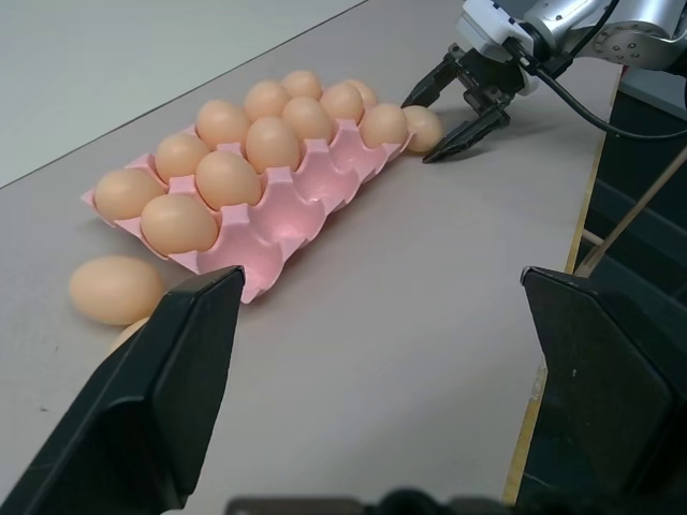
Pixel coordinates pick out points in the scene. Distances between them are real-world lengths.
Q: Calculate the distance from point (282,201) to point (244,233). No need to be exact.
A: about 0.04 meters
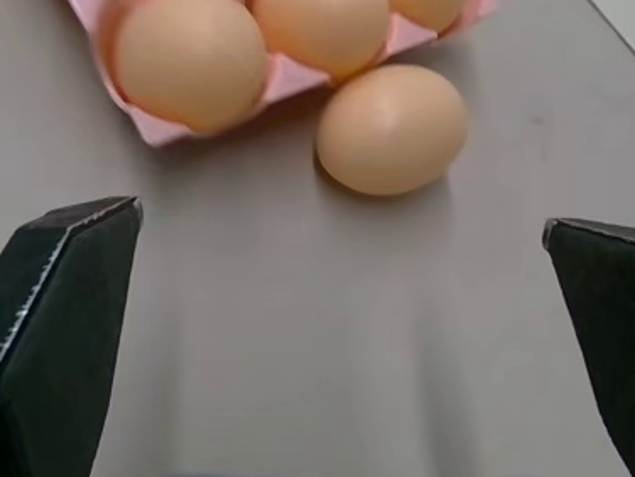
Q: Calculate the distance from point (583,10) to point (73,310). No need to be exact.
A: about 0.28 meters
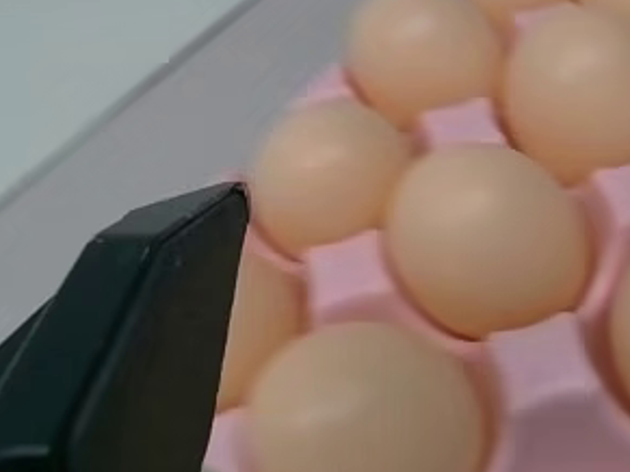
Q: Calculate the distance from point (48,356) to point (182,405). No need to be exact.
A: about 0.02 meters
